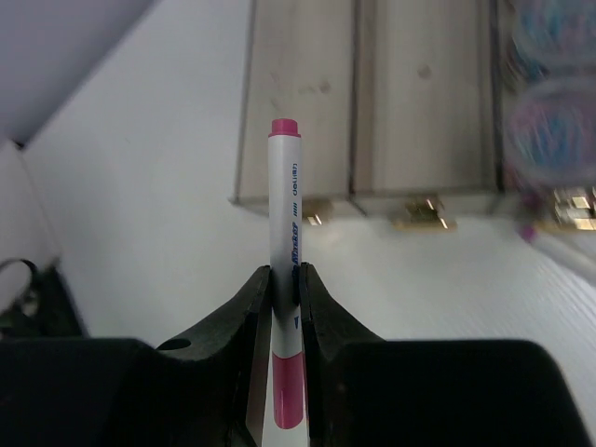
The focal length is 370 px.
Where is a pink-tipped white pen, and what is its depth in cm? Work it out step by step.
Location: (284, 140)
Endpoints: (284, 119), (287, 428)
Size in pixels = sqrt((287 - 284)^2 + (428 - 119)^2) = 309 px
Actual size: about 11.8 cm
Distance from the camera = focal length * actual size / size in pixels = 370 * 11.8 / 309 = 14.1 cm
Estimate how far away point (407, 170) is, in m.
0.27
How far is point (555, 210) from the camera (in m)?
0.20
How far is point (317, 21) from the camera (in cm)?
31.3
